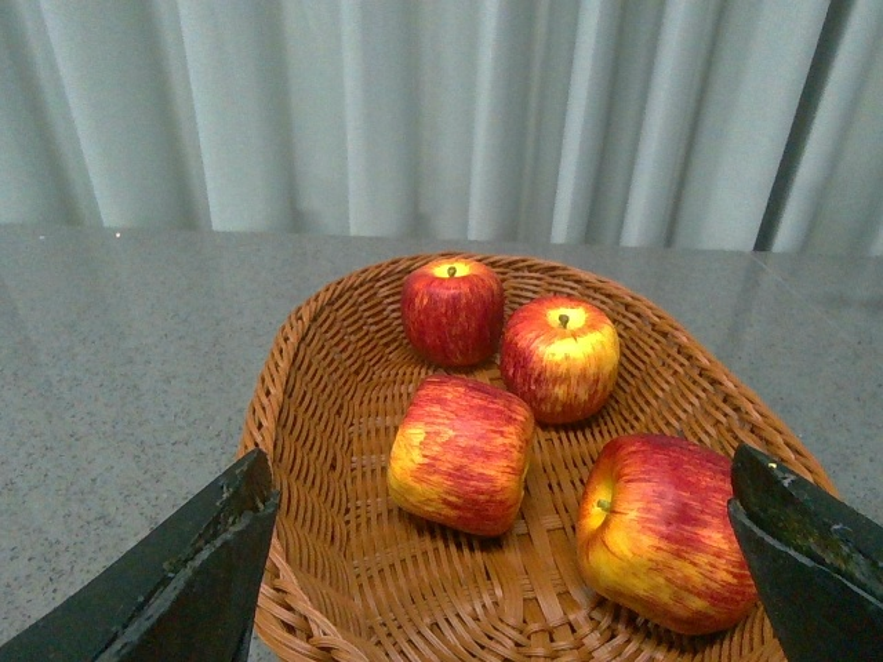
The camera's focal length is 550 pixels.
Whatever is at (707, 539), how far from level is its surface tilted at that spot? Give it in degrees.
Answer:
42
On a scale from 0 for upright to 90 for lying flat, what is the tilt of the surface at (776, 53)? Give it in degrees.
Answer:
5
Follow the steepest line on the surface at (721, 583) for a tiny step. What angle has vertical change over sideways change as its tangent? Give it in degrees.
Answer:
65
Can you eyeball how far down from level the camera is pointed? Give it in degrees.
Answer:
29
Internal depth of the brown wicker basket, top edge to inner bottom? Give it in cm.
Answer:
6.1
